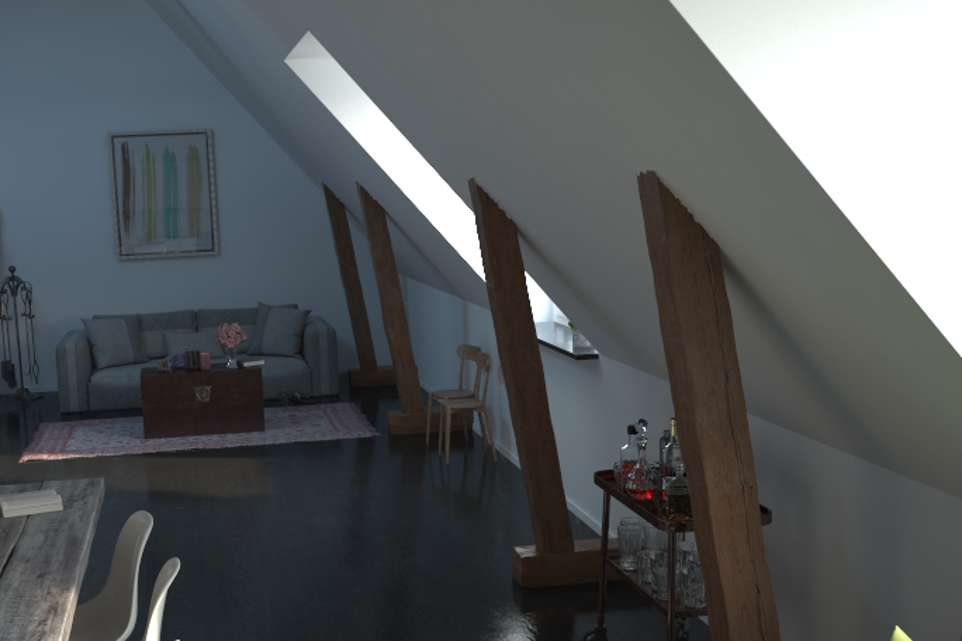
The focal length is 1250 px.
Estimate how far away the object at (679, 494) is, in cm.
413.9
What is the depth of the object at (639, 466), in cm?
442.4
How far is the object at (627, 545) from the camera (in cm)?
464.9
